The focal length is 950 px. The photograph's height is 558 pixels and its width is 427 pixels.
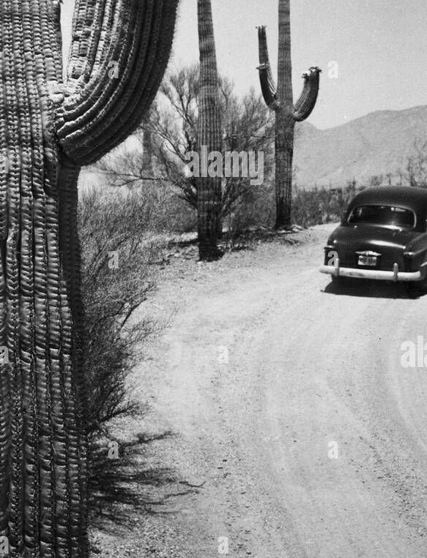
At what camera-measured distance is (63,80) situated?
5475 millimetres

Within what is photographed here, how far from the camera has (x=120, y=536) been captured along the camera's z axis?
8638 millimetres

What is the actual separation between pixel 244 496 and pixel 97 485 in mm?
1459

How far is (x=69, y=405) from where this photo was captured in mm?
5464

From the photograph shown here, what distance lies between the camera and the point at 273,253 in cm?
1995

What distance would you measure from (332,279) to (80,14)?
37.5 ft

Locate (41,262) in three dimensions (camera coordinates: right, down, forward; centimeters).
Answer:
(-95, -10, 527)

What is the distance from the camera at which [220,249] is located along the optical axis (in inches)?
797

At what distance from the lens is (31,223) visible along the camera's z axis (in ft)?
17.3

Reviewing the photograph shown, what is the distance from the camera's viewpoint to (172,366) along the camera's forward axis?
12.9 m

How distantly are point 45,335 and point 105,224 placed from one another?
20.8ft

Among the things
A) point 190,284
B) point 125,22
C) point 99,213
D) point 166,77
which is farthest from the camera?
point 166,77

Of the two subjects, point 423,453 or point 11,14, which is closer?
point 11,14

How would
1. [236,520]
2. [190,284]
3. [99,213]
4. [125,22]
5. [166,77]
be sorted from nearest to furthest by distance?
[125,22] → [236,520] → [99,213] → [190,284] → [166,77]

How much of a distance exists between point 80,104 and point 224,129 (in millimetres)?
17502

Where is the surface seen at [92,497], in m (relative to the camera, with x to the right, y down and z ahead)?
(-1.15, 2.08, 9.27)

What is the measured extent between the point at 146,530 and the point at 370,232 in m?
6.18

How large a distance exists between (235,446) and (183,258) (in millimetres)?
9894

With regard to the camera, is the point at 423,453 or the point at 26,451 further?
the point at 423,453

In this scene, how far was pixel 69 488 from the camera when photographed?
5.52 metres

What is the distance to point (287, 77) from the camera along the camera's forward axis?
21282 mm

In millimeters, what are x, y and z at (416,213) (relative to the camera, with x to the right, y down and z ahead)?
(2928, -951, 13607)

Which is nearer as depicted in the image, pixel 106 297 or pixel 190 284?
pixel 106 297
